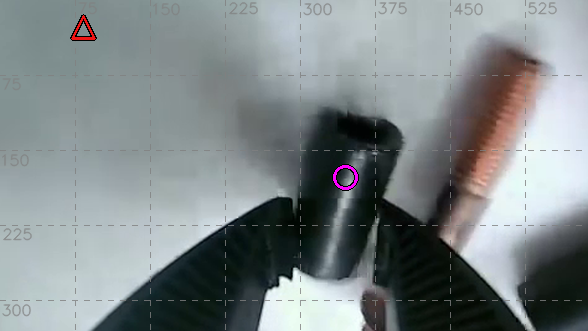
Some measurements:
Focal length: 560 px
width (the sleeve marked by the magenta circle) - 1.8 centimetres.
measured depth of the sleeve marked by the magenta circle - 11.1 centimetres.
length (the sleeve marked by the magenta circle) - 3.8 centimetres.
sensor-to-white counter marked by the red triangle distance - 11.1 centimetres.
